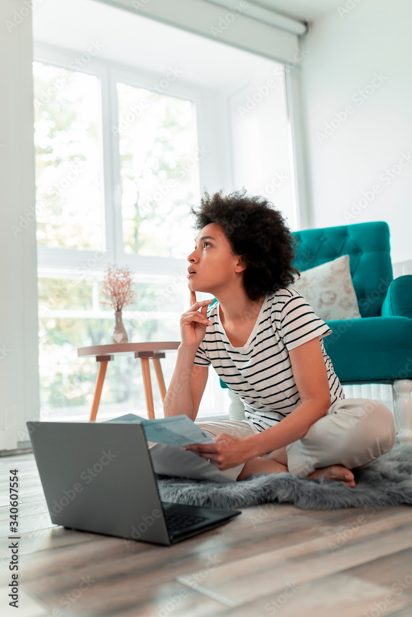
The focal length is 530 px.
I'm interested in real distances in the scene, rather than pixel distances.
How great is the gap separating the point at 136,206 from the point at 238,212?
2.36 m

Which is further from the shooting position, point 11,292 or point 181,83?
point 181,83

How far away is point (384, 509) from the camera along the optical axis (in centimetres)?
103

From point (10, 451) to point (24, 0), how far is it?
2296mm

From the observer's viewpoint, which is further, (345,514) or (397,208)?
(397,208)

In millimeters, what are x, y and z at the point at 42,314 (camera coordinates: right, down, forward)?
(-1001, 40, 3227)

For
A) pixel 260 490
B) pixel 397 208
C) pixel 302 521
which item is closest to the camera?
pixel 302 521

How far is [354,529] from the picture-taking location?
0.90 m

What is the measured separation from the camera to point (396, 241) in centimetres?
314

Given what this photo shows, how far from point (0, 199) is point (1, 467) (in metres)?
1.28

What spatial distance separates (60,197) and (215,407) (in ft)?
5.95

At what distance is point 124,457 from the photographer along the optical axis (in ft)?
2.76

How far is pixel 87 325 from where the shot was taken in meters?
3.38

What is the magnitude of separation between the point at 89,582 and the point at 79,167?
3069 mm

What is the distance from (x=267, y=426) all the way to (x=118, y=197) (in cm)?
248

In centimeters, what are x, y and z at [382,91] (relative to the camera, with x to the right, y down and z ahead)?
(109, -134, 326)

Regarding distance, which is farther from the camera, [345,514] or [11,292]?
[11,292]

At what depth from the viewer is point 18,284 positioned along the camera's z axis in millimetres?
2598

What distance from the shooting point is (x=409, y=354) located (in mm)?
1880

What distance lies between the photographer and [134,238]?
3.61m

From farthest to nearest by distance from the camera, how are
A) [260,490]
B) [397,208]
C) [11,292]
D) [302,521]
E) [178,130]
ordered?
[178,130], [397,208], [11,292], [260,490], [302,521]

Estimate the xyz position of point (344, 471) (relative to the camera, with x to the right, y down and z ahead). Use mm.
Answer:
(311, 366, 1182)

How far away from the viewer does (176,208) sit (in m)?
3.87
